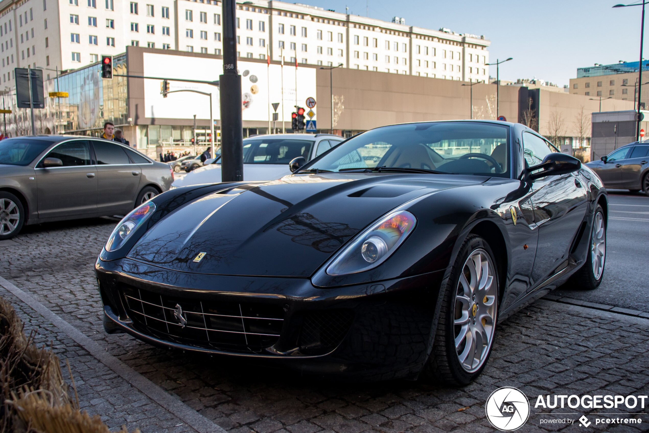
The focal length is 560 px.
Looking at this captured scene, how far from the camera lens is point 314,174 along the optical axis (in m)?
3.98

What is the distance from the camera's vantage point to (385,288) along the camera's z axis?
2.31 metres

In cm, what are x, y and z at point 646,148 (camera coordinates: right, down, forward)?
(974, -204, 1695)

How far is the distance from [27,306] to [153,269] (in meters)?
2.19

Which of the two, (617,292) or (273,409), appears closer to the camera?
(273,409)

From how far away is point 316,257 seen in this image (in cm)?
246

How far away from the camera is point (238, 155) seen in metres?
7.00

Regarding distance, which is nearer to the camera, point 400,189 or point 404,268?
point 404,268

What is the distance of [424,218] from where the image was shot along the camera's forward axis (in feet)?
8.51

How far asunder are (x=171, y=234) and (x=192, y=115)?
55535 millimetres

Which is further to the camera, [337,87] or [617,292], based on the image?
[337,87]

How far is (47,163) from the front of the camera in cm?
843

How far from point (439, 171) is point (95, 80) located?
59.3m

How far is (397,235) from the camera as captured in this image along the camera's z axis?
2.50 m

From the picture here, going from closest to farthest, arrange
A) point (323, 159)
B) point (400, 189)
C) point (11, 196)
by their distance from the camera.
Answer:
point (400, 189), point (323, 159), point (11, 196)

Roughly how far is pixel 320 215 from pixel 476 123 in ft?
5.95

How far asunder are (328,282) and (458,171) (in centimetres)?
166

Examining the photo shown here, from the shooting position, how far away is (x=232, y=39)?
6.81m

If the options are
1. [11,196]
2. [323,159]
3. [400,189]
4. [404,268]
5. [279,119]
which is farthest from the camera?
[279,119]

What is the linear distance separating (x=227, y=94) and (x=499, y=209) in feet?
15.1

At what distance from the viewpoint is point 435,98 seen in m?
79.1

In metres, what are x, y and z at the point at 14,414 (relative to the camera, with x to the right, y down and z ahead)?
(-0.66, 0.42, 1.19)

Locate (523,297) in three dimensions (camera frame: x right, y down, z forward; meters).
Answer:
(1.22, 0.50, 3.42)
